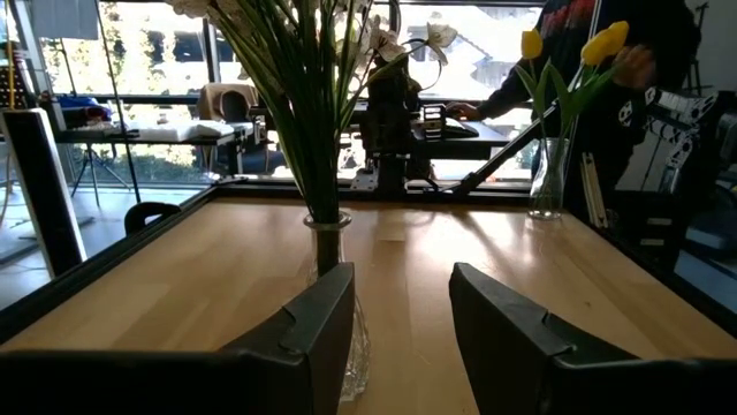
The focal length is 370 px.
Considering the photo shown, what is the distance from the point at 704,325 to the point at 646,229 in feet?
1.44

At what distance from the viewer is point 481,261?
21.17 inches

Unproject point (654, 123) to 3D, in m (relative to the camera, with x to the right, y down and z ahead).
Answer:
(0.564, -0.173, 0.735)

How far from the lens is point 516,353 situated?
0.07 metres

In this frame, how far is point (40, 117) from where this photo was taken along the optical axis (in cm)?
166.7

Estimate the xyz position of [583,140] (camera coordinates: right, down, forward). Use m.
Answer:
(0.409, -0.137, 0.715)

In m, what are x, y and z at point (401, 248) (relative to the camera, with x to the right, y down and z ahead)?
(0.045, 0.057, 0.572)

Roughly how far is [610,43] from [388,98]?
0.34 metres

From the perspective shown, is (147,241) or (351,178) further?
(351,178)

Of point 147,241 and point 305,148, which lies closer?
point 305,148

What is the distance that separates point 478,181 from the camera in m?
0.76

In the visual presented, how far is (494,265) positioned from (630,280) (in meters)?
0.18

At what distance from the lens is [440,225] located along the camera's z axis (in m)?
0.66

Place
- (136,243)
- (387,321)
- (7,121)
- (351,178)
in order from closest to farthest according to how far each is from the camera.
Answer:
(387,321) < (136,243) < (351,178) < (7,121)

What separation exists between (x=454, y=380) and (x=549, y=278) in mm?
243

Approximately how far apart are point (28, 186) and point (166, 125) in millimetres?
686

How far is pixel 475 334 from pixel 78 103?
3182 mm

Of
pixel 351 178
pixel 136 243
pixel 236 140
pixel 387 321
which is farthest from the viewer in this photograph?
pixel 236 140

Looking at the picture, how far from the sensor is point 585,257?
554 mm

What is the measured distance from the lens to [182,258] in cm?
51.9

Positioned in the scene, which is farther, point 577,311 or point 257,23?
point 577,311

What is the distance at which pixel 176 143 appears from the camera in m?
1.94

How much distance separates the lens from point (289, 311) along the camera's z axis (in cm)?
7.2
